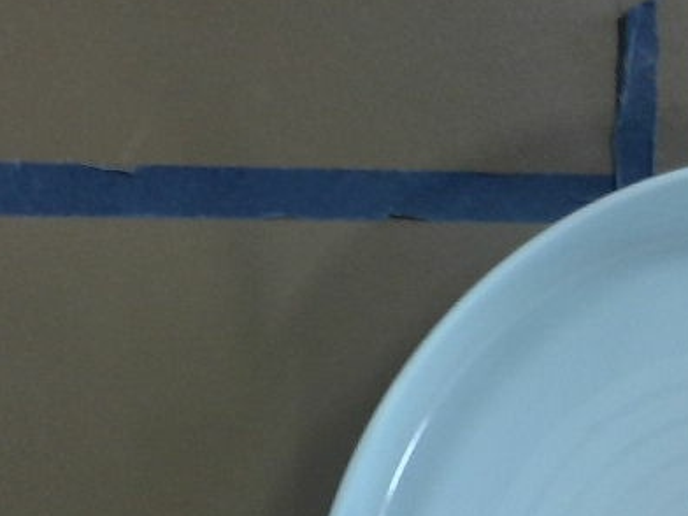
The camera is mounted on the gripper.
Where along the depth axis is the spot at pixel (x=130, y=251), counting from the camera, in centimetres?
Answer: 14.7 centimetres
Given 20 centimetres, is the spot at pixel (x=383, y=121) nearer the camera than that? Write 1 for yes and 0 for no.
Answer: 1
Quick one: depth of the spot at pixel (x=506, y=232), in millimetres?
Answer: 163 millimetres
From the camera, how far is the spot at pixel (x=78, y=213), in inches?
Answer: 5.7 inches
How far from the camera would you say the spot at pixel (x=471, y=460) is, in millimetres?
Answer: 147 millimetres
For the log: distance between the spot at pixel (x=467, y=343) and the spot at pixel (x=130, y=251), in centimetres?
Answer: 6.3 centimetres
